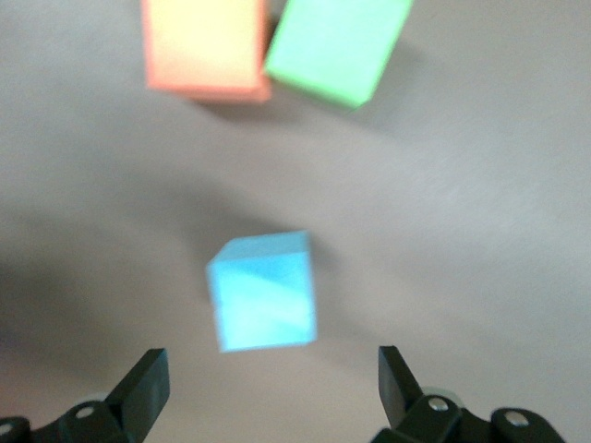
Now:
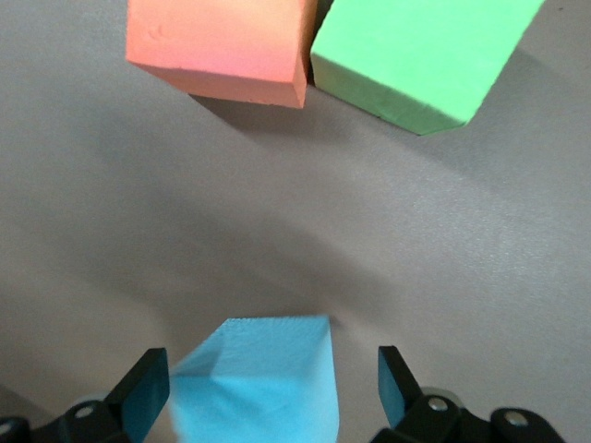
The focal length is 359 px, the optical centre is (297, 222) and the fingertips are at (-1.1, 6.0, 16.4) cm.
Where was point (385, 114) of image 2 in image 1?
[321, 100]
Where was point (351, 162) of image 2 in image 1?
[304, 137]
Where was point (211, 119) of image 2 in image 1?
[204, 114]
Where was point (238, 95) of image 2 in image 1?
[222, 97]
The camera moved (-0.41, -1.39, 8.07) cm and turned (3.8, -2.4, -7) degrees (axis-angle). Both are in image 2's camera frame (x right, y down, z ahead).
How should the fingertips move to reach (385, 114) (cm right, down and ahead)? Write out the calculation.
In image 1: (321, 100)
Lens distortion: small
Corrected for the turn = (321, 100) rotated by (-3.8, 2.4, 7) degrees = (349, 130)
Shift in x = 349 - 385 = -36 px
Pixels from centre = 349 - 297 = 52 px
Depth = (focal length * move right - pixels from centre * move ahead) / shift = (359 * (-0.41) - 52 * 8.07) / (-36) = (-147.19 - 419.64) / (-36) = -566.83 / (-36) = 15.7 cm
Right of the camera = (x - centre x) * depth / focal length = (385 - 297) * 15.7 / 359 = 3.8 cm
Down from the camera = (y - centre y) * depth / focal length = (114 - 222) * 15.7 / 359 = -4.7 cm
From the fingertips = (right, down, depth) - fingertips = (3.8, -4.7, 15.7) - (-1.1, 6.0, 16.4) = (4.9, -10.7, -0.7) cm
Is that point where the fingertips would close? no
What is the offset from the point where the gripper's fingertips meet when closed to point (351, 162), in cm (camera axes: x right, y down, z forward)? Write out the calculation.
In image 1: (304, 137)
Lens distortion: small
Corrected for the turn = (304, 137) rotated by (-3.8, 2.4, 7) degrees = (328, 164)
Shift in x = 328 - 351 = -23 px
Pixels from centre = 328 - 297 = 31 px
Depth = (focal length * move right - pixels from centre * move ahead) / shift = (359 * (-0.41) - 31 * 8.07) / (-23) = (-147.19 - 250.17) / (-23) = -397.36 / (-23) = 17.3 cm
Right of the camera = (x - centre x) * depth / focal length = (351 - 297) * 17.3 / 359 = 2.6 cm
Down from the camera = (y - centre y) * depth / focal length = (162 - 222) * 17.3 / 359 = -2.9 cm
From the fingertips = (right, down, depth) - fingertips = (2.6, -2.9, 17.3) - (-1.1, 6.0, 16.4) = (3.7, -8.9, 0.9) cm
Is that point where the fingertips would close? no
